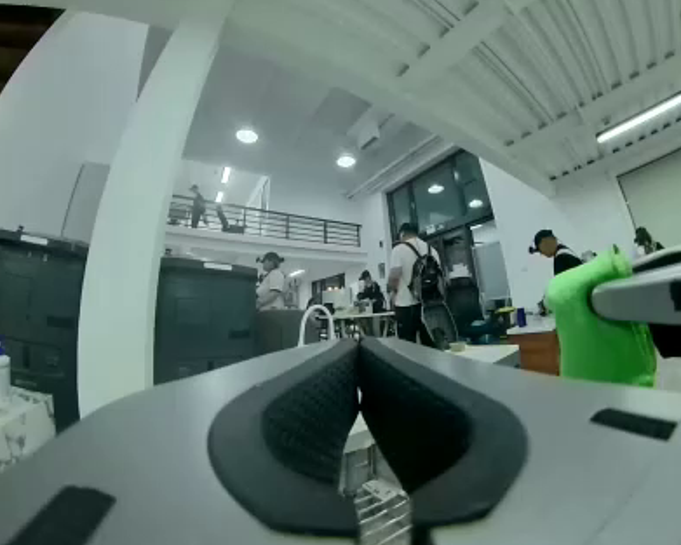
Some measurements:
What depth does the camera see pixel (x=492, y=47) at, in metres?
Roughly 1.341 m from the viewpoint.
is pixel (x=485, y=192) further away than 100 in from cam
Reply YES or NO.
YES
